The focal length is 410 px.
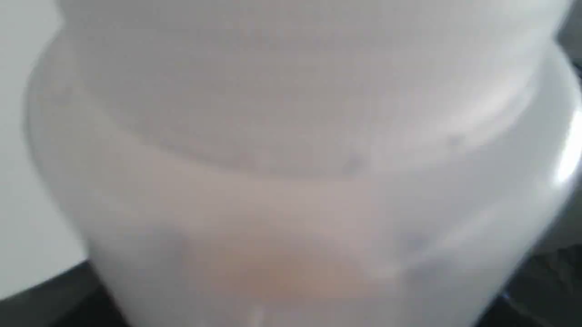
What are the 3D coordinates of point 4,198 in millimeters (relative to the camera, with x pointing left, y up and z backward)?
(187, -29, -265)

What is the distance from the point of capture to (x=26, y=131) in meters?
0.29

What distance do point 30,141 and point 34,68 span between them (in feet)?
0.20

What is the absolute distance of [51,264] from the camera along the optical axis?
263 mm

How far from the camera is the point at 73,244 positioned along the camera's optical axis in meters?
0.28

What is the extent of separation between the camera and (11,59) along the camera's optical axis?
309 millimetres

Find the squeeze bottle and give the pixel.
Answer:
(291, 159)

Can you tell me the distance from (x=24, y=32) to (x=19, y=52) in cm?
2.0

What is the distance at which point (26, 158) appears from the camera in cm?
28.4

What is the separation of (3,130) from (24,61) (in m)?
0.06

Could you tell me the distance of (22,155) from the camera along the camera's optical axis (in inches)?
11.15

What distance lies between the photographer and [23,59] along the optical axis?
0.32 meters

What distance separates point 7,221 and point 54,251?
1.35 inches

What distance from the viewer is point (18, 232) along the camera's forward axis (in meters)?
0.26

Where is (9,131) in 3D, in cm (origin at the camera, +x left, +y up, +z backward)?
(19.7, 1.6, -28.6)
